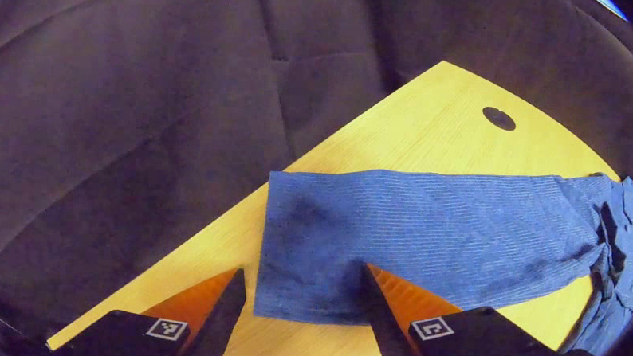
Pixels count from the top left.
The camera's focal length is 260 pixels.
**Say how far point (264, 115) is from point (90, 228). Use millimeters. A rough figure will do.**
516

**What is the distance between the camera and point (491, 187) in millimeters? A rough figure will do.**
197

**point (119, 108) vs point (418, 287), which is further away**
point (119, 108)

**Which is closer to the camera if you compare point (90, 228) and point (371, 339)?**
point (371, 339)

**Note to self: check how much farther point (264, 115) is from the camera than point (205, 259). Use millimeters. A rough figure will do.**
399

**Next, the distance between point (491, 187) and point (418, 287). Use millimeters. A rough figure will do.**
148

